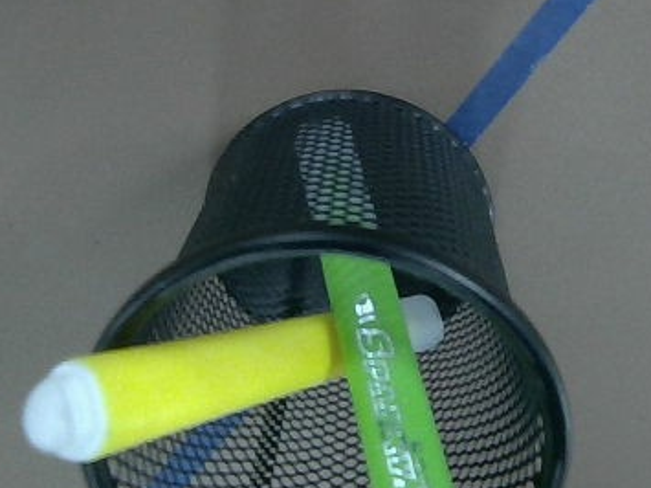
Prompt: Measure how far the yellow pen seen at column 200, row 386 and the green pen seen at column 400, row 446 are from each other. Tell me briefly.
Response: Roughly 4.4 cm.

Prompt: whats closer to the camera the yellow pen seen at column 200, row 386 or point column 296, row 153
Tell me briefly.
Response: The yellow pen seen at column 200, row 386, I think.

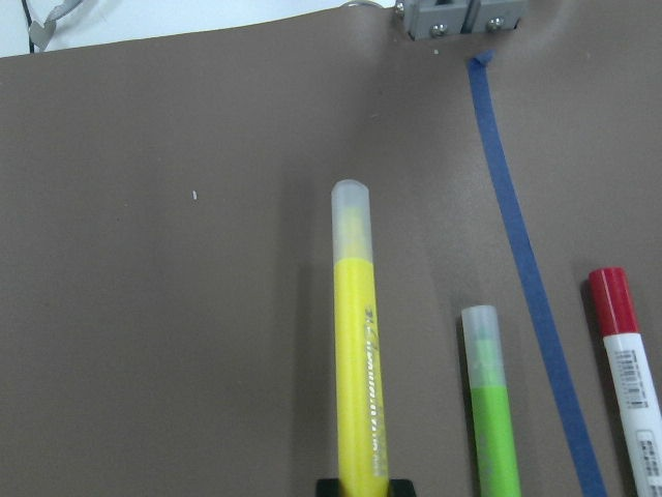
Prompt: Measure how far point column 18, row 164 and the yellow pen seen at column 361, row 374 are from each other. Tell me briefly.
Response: Roughly 22.8 cm.

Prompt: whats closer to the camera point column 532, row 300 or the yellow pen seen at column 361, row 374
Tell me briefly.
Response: The yellow pen seen at column 361, row 374, I think.

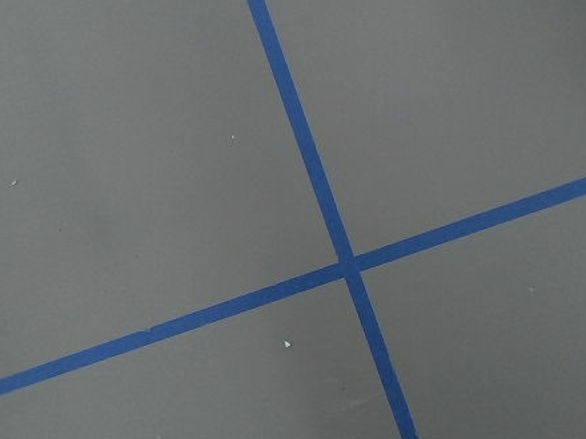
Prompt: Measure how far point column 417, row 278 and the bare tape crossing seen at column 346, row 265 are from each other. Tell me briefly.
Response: Roughly 4.4 cm.

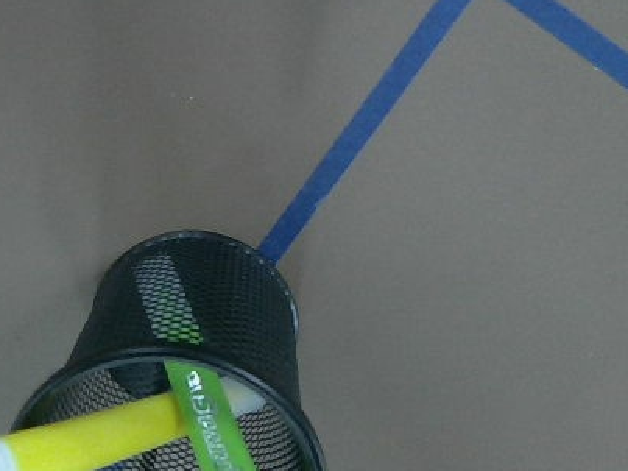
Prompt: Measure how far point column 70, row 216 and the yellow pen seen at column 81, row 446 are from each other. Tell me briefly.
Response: Roughly 10.2 cm.

